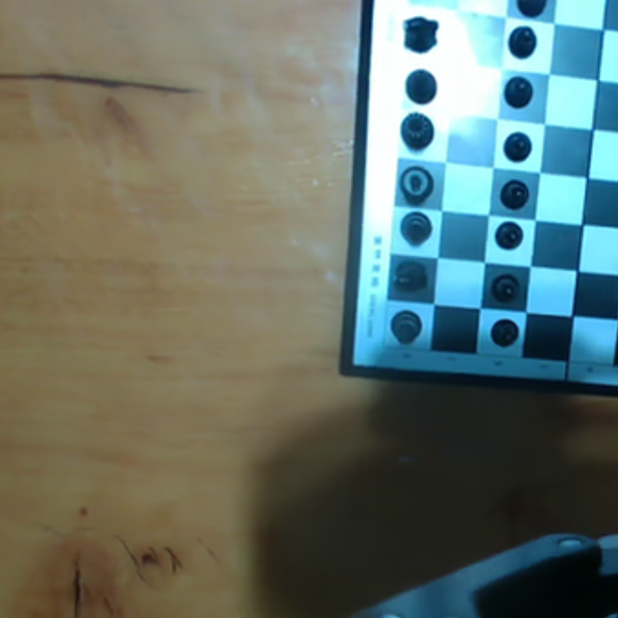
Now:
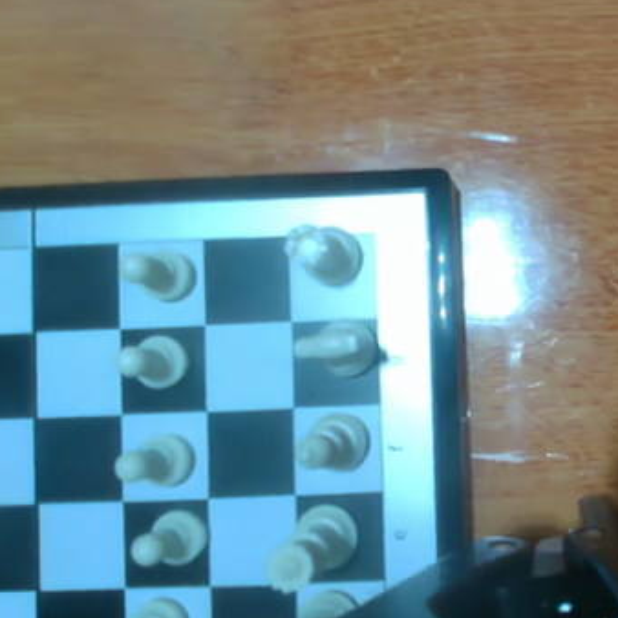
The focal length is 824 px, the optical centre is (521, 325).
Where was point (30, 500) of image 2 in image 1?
[589, 127]
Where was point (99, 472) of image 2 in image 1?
out of view
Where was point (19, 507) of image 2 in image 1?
[583, 130]
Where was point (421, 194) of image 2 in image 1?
out of view
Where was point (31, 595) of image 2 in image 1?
[584, 179]
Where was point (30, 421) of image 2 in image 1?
[595, 81]
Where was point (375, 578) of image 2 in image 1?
out of view
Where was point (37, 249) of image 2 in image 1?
out of view
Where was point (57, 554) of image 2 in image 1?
[601, 159]
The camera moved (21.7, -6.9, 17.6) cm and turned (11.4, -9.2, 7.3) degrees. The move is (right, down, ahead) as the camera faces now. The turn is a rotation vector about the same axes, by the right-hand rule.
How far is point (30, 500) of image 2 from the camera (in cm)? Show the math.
Match in image 1: (589, 127)
Lens distortion: small
With the camera's turn undone = (589, 127) rotated by (-11.4, 9.2, -7.3) degrees = (706, 276)
Disparity in x = 706 - 30 = 676 px
Pixels from centre = 706 - 521 = 185 px
Depth = (focal length · move right - pixels from centre · move ahead) / disparity = (824 · 21.7 - 185 · 17.6) / 676 = (17880.8 - 3256) / 676 = 14624.8 / 676 = 21.6 cm
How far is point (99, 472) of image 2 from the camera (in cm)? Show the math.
Match in image 1: out of view, so can't triangulate
Depth by eye ≈ 21.7 cm
